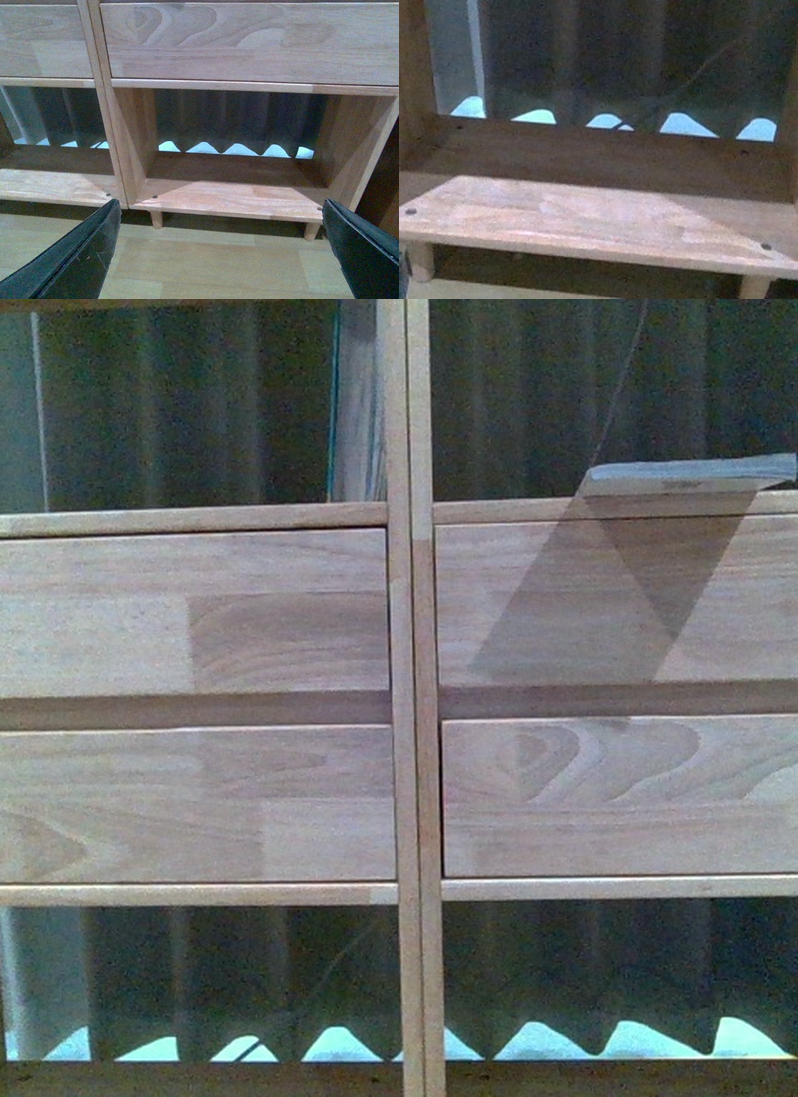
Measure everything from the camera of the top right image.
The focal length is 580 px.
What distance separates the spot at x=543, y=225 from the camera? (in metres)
0.742
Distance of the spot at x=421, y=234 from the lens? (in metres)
0.719
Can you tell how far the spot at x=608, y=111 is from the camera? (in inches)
38.1
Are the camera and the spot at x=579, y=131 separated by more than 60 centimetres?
yep
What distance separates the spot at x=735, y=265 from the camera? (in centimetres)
68.8
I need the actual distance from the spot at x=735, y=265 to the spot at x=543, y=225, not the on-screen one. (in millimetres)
243
